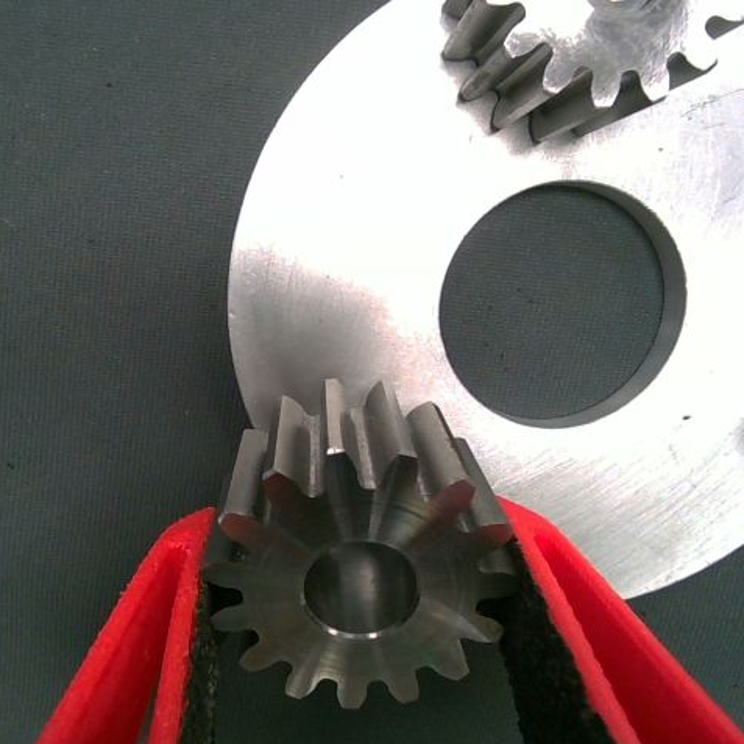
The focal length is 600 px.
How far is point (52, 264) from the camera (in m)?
0.129
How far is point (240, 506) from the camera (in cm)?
7.6
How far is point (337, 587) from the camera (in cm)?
8.1
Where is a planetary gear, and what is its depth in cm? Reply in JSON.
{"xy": [362, 549], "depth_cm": 8.0}
